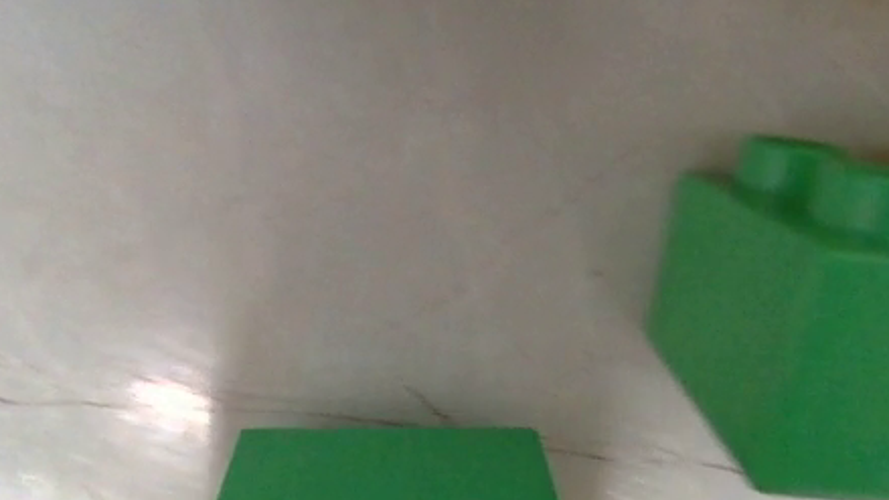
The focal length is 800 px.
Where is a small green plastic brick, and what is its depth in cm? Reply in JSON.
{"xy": [851, 314], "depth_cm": 5.3}
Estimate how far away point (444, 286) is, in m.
0.087
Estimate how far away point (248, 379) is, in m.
0.091
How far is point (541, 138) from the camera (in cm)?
8.1
